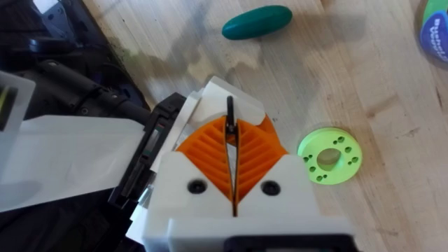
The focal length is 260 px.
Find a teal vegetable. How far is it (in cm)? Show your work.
Location: (263, 20)
Edges: (221, 32), (291, 13)
Apparent span = sqrt((291 - 221)^2 + (32 - 13)^2) = 73 px
Physical span ≈ 8.8 cm
Depth = focal length * physical span / apparent span = 260 * 8.8 / 73 = 31.3 cm
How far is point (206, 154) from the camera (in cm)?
14.4
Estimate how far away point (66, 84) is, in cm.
20.8
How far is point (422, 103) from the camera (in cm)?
34.1
